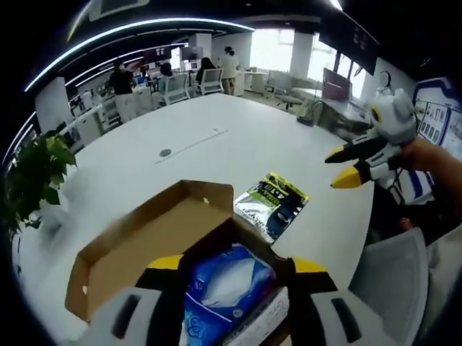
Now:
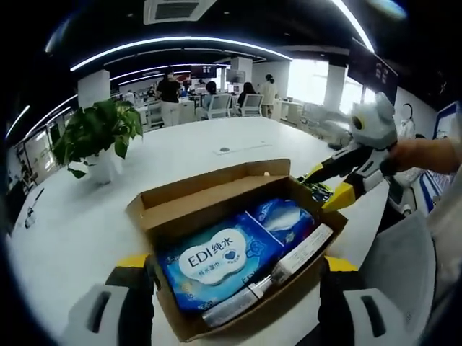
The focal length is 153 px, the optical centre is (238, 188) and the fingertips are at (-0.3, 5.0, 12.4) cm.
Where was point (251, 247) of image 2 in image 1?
[191, 325]
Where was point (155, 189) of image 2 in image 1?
[90, 245]
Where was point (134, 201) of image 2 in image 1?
[75, 265]
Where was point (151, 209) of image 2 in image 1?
[94, 268]
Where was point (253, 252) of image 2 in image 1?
[194, 332]
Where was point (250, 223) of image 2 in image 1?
[186, 297]
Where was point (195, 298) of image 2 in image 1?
out of view
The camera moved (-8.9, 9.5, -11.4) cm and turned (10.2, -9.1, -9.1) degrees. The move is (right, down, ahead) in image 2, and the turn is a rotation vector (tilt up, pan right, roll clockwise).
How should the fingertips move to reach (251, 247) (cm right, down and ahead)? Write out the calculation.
In image 1: (191, 325)
Lens distortion: too large to triangulate
Depth by eye ≈ 21.7 cm
Right of the camera ≈ 2.0 cm
Down from the camera ≈ 8.9 cm
Offset = (right, down, depth) - fingertips = (2.0, 8.9, 21.7) - (-0.3, 5.0, 12.4) = (2.3, 3.9, 9.3) cm
Would closing now pinch that exact spot? no
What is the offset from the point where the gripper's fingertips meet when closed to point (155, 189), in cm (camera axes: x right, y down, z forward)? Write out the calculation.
In image 1: (90, 245)
Lens distortion: too large to triangulate
Depth by eye ≈ 31.0 cm
Right of the camera ≈ -18.7 cm
Down from the camera ≈ 0.4 cm
Offset = (right, down, depth) - fingertips = (-18.7, 0.4, 31.0) - (-0.3, 5.0, 12.4) = (-18.4, -4.6, 18.6) cm
Would closing now pinch that exact spot? no
